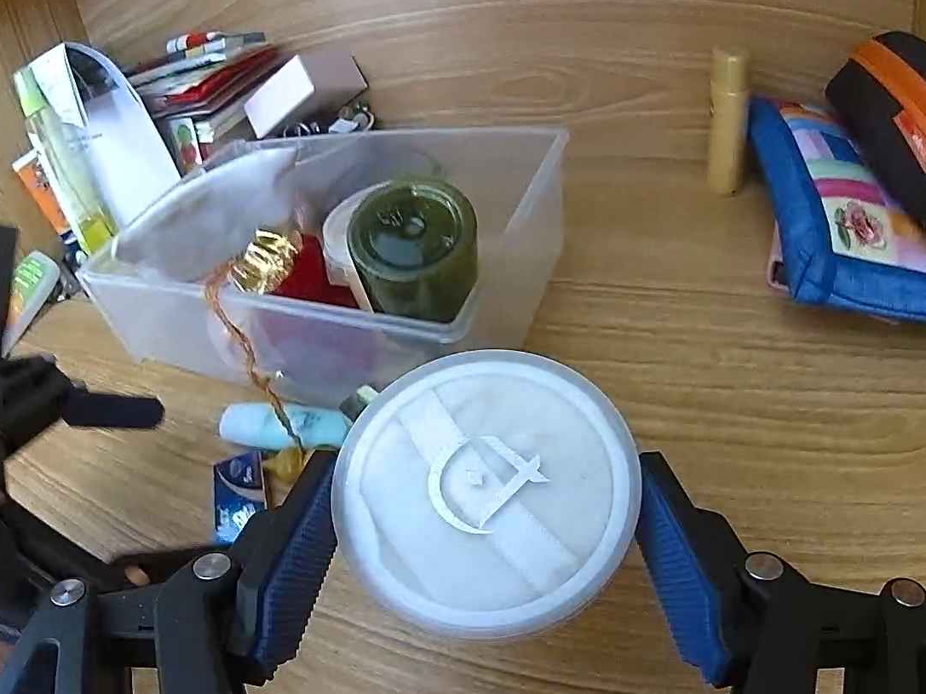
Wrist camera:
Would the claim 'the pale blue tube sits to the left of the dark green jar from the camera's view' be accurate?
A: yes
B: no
A
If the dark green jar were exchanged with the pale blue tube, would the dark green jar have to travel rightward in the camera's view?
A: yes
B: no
B
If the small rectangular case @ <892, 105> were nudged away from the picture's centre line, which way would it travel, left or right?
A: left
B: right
B
